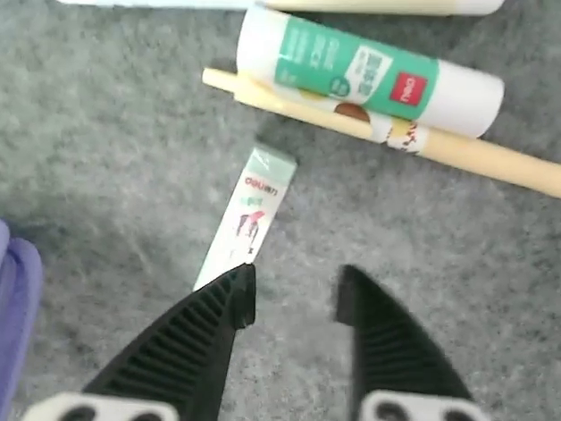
Of the two, the small green-and-white box located at (x=246, y=222) and the green-labelled glue stick located at (x=370, y=72), the one nearest the camera is the green-labelled glue stick.
Of the two, the spot at (x=281, y=282) and the beige pen located at (x=459, y=157), the one nearest the camera is the beige pen located at (x=459, y=157).
Of the two, the spot at (x=272, y=393) and the spot at (x=537, y=245), the one nearest the camera is the spot at (x=537, y=245).
Of the two, the spot at (x=427, y=55) and the spot at (x=133, y=303), the one nearest the camera is the spot at (x=427, y=55).
From the lens, the spot at (x=354, y=210) is about 15.1 centimeters away.
The distance between the lens and the spot at (x=310, y=189) is 15.0 centimeters.
